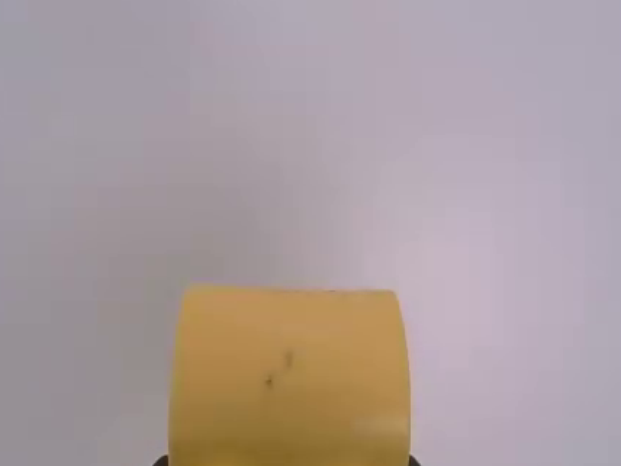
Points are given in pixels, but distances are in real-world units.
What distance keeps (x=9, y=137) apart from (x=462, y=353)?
0.177 meters

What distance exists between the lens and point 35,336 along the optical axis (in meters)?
0.196

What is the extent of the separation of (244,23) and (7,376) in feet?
0.497

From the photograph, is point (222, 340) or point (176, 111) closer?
point (222, 340)

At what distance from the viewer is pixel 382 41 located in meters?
0.201

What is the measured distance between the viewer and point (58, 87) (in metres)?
0.198

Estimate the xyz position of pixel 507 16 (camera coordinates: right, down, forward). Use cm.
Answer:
(6.6, -7.3, 20.3)

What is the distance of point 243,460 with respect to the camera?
0.230 ft

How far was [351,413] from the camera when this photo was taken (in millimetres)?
72

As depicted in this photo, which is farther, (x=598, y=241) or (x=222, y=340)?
(x=598, y=241)

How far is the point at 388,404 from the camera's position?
0.073 meters

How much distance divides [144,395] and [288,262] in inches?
2.78

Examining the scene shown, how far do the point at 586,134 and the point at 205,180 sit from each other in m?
0.132

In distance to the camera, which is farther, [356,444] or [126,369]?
[126,369]

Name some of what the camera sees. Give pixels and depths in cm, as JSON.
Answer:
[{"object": "yellow studded block", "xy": [289, 399], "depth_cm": 7.2}]

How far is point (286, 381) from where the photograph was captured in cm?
7.3

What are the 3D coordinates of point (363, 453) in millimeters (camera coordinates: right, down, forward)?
(7, 28, 71)

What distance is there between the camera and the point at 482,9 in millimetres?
203
